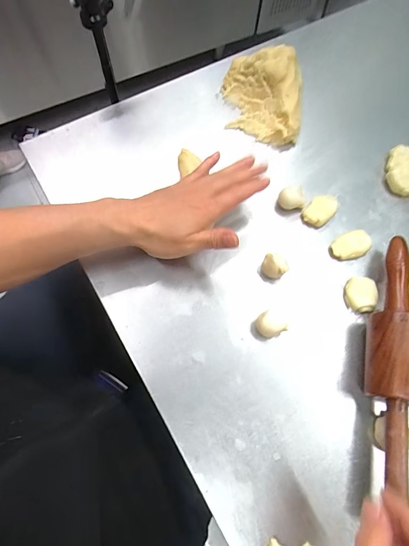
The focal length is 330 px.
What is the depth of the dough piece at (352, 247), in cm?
42.6
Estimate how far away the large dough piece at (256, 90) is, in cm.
48.4
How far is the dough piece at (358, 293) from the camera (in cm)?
40.9
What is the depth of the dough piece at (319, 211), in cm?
44.4
